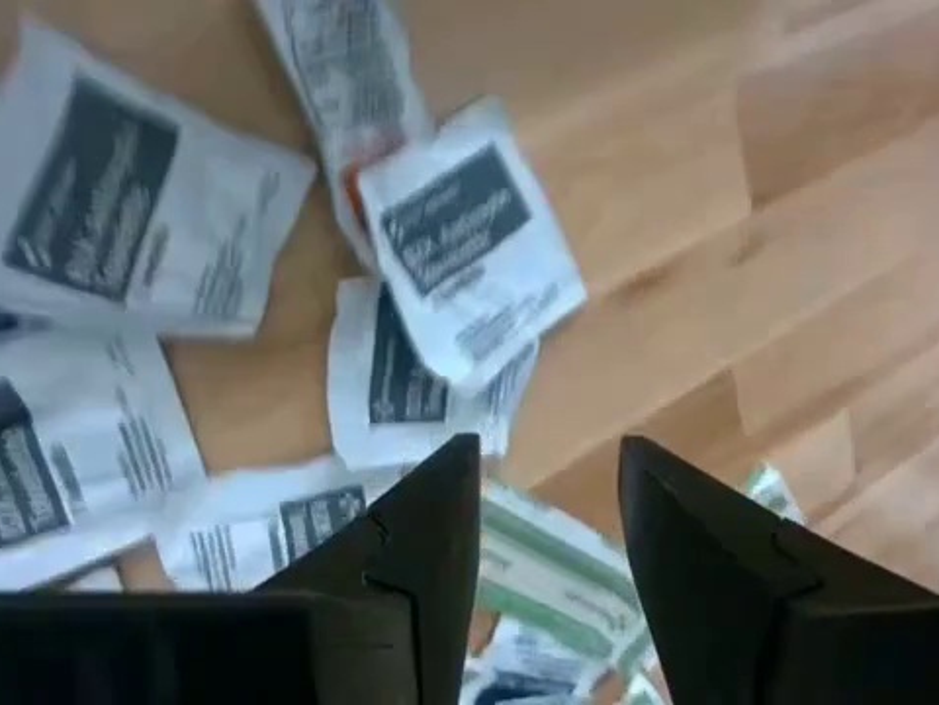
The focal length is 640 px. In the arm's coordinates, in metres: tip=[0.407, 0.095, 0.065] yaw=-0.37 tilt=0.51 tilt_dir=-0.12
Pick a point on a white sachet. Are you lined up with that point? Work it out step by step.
White sachet: at (110, 224)
Where the gripper would land: (426, 392)
Gap right in the image ≈ -0.063 m
Gap up in the image ≈ 0.042 m
Image right, in the arm's axes = (cos(yaw), sin(yaw)) = (cos(-0.37), sin(-0.37)) = (0.932, -0.362)
Image up, in the arm's axes = (-sin(yaw), cos(yaw)) = (0.362, 0.932)
Move = gap right × image right + gap up × image up = -0.063 × (0.932, -0.362) + 0.042 × (0.362, 0.932) = (-0.044, 0.062) m
Goal = tip + move = (0.407, 0.095) + (-0.044, 0.062) = (0.363, 0.157) m
Length of the move = √((-0.044)² + 0.062²) = 0.076 m
Lined up (within 0.02 m)? 0.076 ≥ 0.02, so no
